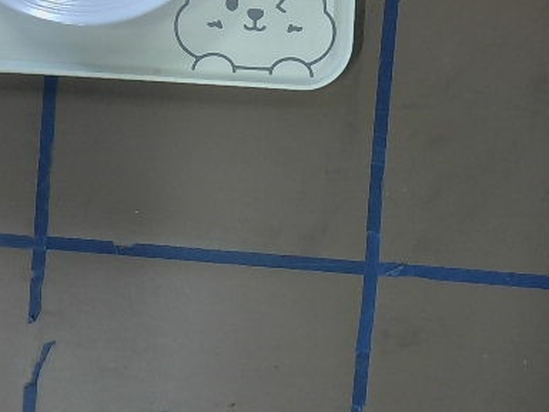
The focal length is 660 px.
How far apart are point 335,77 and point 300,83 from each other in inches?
1.02

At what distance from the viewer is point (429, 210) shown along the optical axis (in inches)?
18.80

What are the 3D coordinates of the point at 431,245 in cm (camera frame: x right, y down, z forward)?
(11.5, 2.9, 48.0)

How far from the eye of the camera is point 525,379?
0.481 meters

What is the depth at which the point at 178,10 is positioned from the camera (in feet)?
1.576

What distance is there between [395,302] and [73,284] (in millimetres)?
237

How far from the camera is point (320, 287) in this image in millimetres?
489

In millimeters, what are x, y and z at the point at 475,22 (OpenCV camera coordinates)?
(144, -132, 464)

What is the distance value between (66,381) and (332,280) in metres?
0.210

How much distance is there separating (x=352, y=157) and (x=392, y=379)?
16.7 centimetres

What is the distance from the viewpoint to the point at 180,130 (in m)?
0.489

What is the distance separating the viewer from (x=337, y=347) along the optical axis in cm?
49.1

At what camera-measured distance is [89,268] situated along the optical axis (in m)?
0.499

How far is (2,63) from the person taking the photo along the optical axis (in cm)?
49.4

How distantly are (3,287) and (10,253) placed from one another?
0.026 meters

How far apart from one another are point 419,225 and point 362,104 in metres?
0.098

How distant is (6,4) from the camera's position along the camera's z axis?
0.470 m

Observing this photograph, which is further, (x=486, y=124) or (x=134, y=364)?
(x=134, y=364)

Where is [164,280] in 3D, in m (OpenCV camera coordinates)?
(-0.080, 0.054, 0.496)
